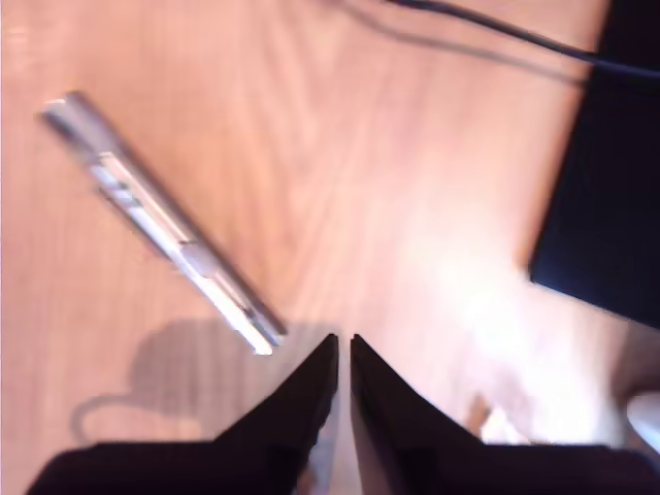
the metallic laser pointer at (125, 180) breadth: 1.4 centimeters
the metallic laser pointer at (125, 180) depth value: 15.6 centimeters
